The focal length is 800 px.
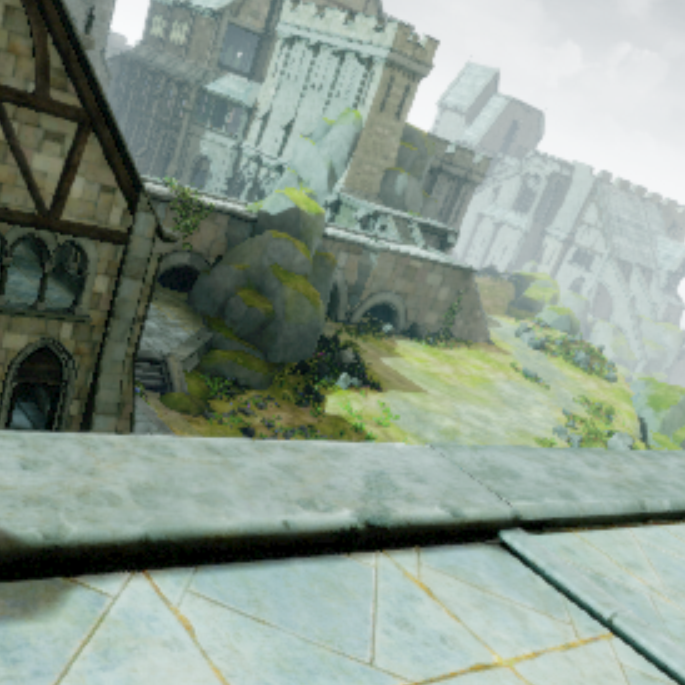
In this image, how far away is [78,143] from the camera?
59.6ft

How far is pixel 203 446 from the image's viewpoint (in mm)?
3339

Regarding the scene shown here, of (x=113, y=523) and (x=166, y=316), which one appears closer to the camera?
(x=113, y=523)

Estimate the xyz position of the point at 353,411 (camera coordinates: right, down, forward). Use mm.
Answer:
(374, 3231, 35718)

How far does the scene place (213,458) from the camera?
3254mm

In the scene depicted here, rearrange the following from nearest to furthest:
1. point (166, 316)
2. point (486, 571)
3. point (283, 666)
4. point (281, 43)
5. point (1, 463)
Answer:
point (283, 666)
point (1, 463)
point (486, 571)
point (166, 316)
point (281, 43)

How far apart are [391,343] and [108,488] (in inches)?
1819

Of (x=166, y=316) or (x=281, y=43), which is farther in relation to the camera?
(x=281, y=43)

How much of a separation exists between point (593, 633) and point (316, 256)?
39.8 metres

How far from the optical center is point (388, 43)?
5764 centimetres

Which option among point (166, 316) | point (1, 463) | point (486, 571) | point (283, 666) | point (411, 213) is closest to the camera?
point (283, 666)

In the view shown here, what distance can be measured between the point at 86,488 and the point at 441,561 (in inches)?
63.7

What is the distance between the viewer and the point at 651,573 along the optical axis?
4081 mm

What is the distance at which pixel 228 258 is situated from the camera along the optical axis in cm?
4175

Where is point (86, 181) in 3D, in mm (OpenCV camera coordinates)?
(-5883, -3523, 18596)

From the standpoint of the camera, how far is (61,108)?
1764cm

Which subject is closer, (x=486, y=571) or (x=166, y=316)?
(x=486, y=571)

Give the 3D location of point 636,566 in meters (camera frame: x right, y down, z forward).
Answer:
(1.49, 1.16, 4.11)

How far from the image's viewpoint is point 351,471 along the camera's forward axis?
12.0 feet

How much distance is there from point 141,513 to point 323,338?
3881cm

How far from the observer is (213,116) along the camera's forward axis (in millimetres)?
73337

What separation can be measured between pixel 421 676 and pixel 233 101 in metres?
69.4

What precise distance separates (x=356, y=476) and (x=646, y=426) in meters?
54.6
